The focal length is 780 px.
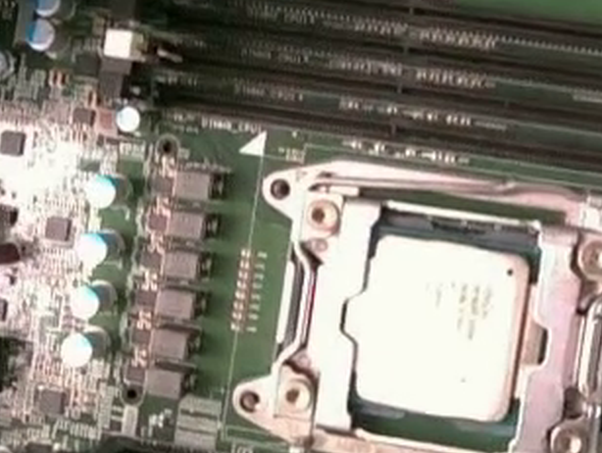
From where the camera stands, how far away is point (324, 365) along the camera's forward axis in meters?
0.198

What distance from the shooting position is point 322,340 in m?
0.198

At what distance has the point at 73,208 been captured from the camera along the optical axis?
0.717ft

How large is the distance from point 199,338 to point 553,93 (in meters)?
0.112

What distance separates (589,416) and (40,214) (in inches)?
6.01

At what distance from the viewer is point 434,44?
0.635ft

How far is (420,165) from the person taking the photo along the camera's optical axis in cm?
19.7

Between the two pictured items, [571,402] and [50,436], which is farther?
[50,436]

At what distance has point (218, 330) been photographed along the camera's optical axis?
21.1 cm

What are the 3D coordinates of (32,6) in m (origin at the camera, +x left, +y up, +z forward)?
(0.071, 0.059, 0.218)

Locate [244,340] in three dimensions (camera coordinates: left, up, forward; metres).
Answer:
(0.014, -0.029, 0.210)

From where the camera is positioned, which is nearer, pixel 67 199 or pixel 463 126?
pixel 463 126

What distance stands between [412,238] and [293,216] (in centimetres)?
3.2

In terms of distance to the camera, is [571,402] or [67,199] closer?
[571,402]

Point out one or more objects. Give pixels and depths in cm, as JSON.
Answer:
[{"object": "cpu cover", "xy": [310, 310], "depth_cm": 20.0}]

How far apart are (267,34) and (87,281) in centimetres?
8.1

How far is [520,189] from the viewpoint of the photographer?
0.625 ft

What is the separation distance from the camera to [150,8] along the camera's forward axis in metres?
0.197
